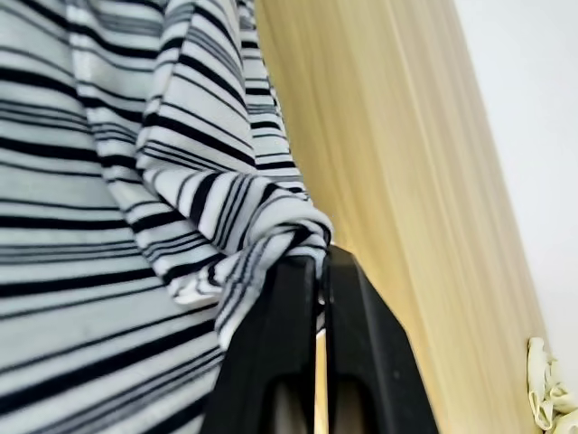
Of the spot at (61,200) and the spot at (342,201), which lies nearer to the camera? The spot at (61,200)
From the camera, how far is the spot at (52,320)? 9.0 cm
If I'm looking through this camera, how far away is the spot at (48,172)? 9.4 cm
